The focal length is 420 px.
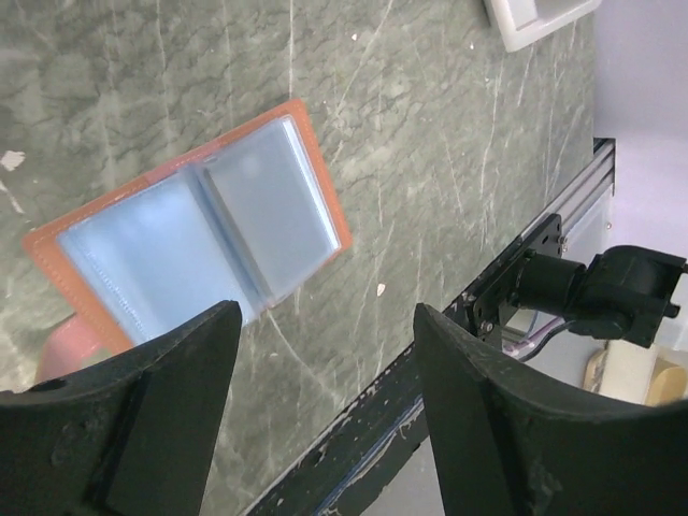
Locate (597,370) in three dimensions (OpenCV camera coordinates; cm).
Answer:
(47.6, 20.5, 78.0)

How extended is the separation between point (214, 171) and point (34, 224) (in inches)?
3.25

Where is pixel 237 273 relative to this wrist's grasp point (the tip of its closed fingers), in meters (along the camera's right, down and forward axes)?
(-0.061, -0.012, 0.088)

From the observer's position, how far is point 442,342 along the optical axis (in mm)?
108

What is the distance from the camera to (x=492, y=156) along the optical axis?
407mm

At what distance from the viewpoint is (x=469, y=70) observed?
0.355 metres

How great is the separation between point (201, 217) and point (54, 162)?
6.7 centimetres

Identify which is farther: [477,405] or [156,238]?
[156,238]

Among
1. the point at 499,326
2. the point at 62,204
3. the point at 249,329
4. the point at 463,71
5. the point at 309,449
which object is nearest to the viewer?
the point at 62,204

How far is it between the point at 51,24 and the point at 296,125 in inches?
4.74

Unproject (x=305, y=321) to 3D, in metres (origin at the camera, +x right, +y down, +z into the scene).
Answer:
(-0.026, 0.042, 0.293)

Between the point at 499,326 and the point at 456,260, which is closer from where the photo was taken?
the point at 456,260

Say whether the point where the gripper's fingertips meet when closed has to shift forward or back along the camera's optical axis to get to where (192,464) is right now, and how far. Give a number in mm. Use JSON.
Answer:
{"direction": "back", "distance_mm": 45}

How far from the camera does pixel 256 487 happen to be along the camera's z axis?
0.969 feet

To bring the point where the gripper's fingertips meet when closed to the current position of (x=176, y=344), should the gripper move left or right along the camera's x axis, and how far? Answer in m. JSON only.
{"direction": "left", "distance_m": 0.041}

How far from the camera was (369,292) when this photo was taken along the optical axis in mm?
330

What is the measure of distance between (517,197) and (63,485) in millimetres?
470

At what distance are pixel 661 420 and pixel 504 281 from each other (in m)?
0.441

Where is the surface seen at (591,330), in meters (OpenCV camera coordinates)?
(0.237, 0.066, 0.397)

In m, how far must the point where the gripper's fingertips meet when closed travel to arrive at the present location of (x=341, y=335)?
0.174

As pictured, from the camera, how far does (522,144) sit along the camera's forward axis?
442 mm

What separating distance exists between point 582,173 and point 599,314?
0.259 meters

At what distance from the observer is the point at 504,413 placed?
6.7 cm

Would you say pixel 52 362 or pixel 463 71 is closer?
pixel 52 362

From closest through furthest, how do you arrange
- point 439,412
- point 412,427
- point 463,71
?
point 439,412, point 463,71, point 412,427

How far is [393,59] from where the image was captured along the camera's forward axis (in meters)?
0.297

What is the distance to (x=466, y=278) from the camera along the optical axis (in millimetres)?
420
